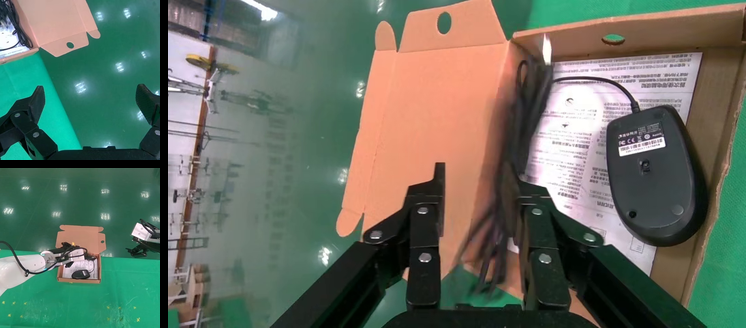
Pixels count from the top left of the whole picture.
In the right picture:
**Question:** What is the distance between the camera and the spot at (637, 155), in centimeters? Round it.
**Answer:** 22 cm.

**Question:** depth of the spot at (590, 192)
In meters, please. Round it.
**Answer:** 0.26 m.

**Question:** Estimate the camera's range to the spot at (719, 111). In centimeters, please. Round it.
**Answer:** 20 cm.

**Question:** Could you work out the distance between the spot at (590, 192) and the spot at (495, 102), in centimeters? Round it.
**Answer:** 13 cm.

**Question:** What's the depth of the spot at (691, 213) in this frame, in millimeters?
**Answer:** 190 mm.

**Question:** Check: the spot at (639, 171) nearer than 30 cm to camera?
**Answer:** Yes.

